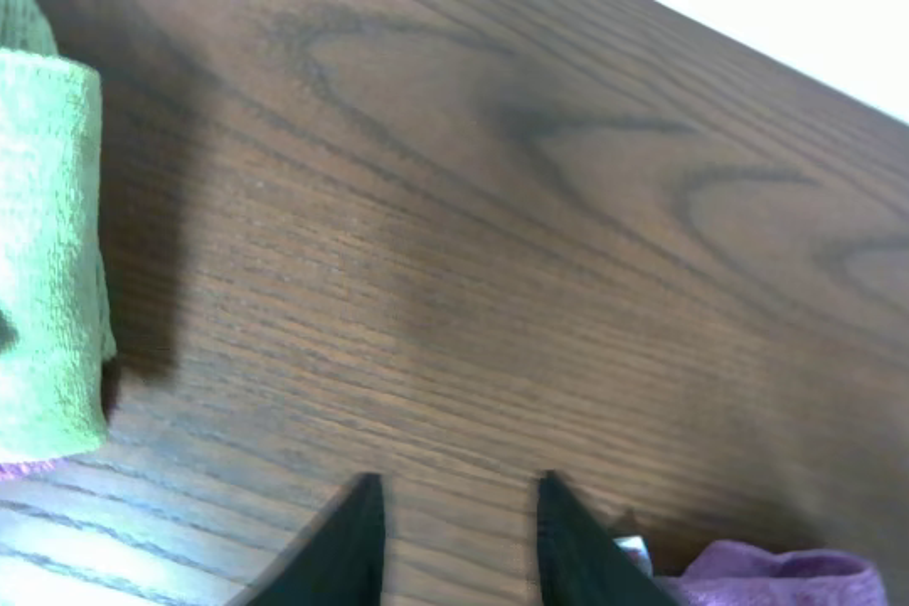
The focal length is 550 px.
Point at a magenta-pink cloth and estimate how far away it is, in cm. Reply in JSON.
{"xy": [739, 574], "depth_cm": 24.2}
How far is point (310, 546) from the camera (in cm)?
7.3
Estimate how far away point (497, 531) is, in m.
0.239
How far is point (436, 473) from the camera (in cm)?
23.5
